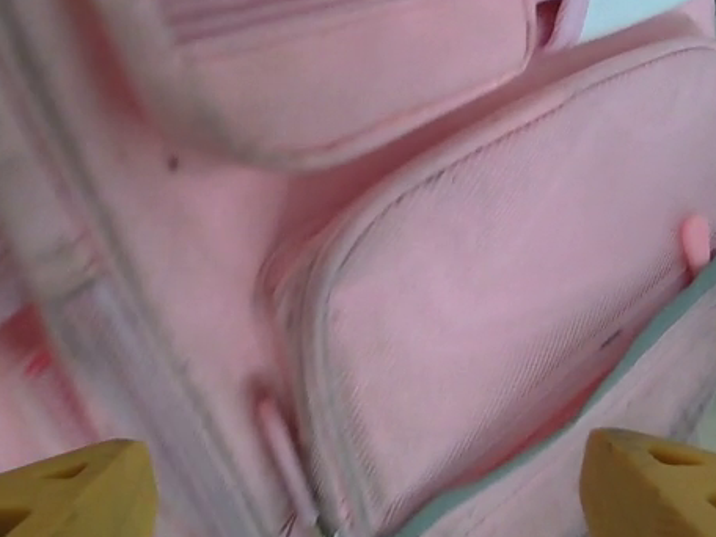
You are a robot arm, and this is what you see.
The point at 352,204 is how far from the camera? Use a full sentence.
In this image, the depth of the point at 352,204 is roughly 14.3 centimeters.
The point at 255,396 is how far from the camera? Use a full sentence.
In this image, the depth of the point at 255,396 is roughly 14.0 centimeters.
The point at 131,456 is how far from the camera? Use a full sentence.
In this image, the depth of the point at 131,456 is roughly 8.9 centimeters.
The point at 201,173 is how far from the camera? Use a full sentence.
In this image, the depth of the point at 201,173 is roughly 12.2 centimeters.
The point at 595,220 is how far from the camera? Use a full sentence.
In this image, the depth of the point at 595,220 is roughly 19.1 centimeters.
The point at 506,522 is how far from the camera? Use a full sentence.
In this image, the depth of the point at 506,522 is roughly 18.8 centimeters.
